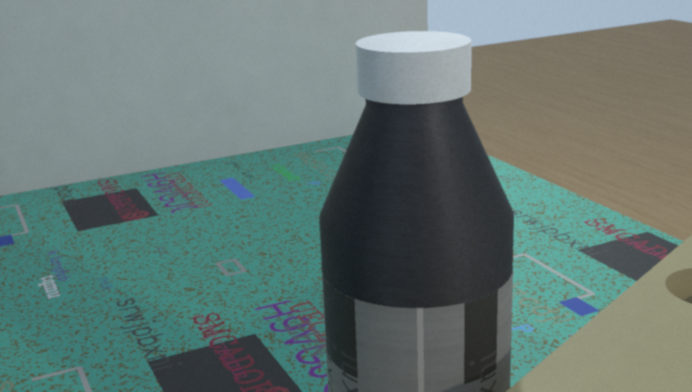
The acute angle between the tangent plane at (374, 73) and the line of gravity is 0°.
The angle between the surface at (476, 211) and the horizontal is 66°.
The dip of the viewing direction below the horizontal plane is 20°.
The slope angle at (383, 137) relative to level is 66°.
